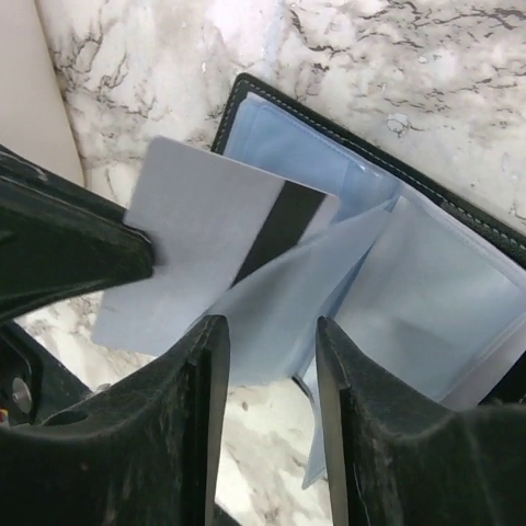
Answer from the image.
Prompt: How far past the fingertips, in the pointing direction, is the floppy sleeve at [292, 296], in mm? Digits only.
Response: 17

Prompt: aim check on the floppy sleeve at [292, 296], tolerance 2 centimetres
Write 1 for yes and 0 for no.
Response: 1

